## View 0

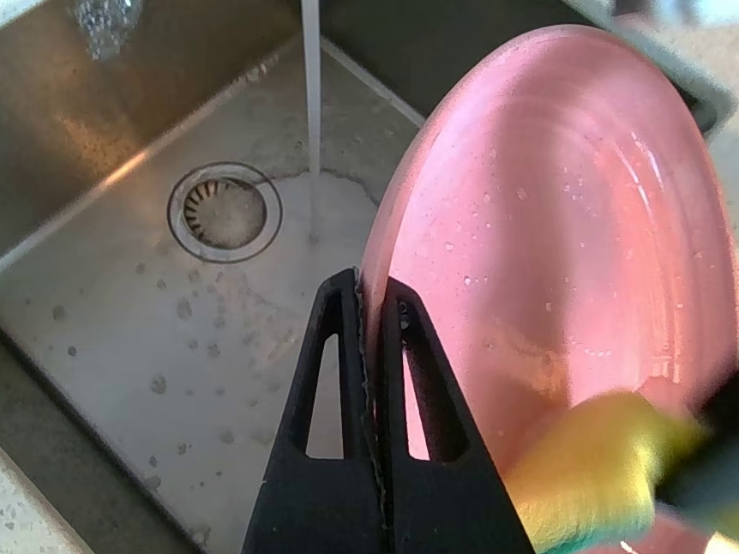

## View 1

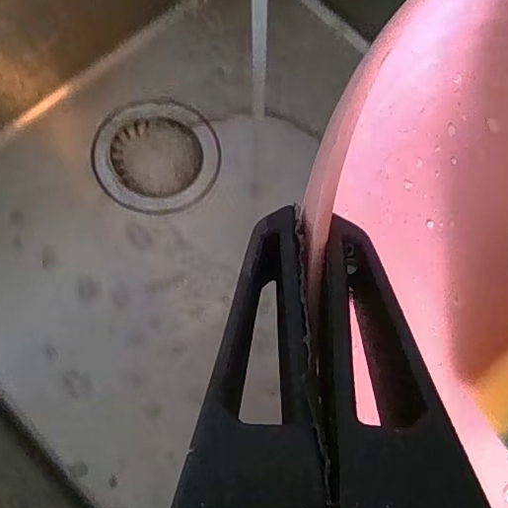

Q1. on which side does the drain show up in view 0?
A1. Left.

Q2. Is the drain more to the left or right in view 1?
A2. Left.

